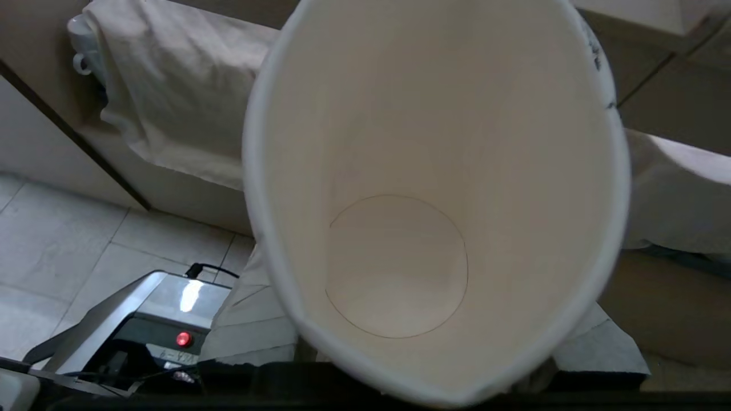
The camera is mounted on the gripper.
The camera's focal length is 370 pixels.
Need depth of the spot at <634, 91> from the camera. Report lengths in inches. 12.9
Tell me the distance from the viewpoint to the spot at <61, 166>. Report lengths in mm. 899
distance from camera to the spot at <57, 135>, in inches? 28.8
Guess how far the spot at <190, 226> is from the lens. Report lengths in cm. 108.7
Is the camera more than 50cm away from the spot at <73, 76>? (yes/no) yes
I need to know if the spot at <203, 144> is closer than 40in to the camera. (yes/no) yes
